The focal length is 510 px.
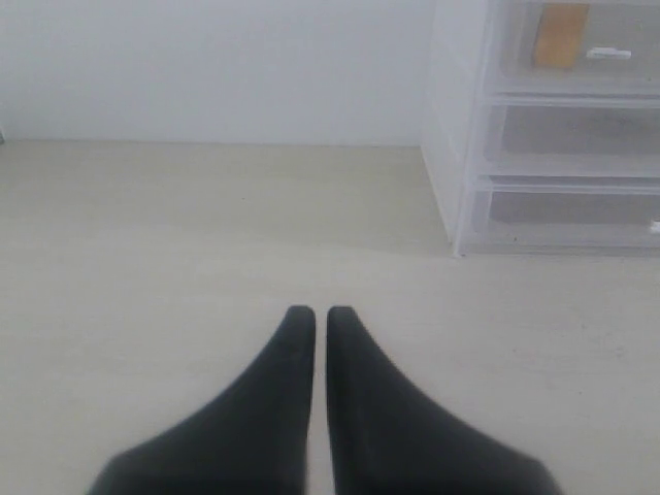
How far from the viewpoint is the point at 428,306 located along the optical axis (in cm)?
40.8

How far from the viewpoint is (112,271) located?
0.45 m

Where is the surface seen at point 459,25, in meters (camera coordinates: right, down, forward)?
(0.118, -0.180, 0.460)

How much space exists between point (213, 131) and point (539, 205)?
0.42 metres

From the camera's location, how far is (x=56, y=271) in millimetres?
450

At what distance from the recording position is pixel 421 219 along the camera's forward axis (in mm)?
525

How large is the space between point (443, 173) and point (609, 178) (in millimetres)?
149

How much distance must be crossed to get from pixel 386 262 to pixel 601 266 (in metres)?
0.19

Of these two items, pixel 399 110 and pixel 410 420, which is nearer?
pixel 410 420

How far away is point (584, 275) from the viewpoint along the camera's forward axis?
444 mm

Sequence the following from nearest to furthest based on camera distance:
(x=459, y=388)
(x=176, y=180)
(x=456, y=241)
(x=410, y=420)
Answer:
(x=410, y=420), (x=459, y=388), (x=456, y=241), (x=176, y=180)

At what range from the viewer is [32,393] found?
33.7 cm

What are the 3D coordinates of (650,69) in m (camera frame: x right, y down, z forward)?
(0.244, -0.118, 0.389)

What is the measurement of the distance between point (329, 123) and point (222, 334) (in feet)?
1.20

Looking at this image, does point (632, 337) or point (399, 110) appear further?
point (399, 110)

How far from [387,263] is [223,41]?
35.1cm

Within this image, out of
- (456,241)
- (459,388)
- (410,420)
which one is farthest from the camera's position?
(456,241)

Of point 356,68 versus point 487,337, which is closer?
point 487,337

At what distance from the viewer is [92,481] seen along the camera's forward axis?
0.28 m

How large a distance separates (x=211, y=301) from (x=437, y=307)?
183mm

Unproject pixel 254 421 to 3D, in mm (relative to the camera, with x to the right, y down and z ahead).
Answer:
(-10, 25, 66)

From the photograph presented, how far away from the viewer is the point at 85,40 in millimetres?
627

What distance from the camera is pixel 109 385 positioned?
342 mm
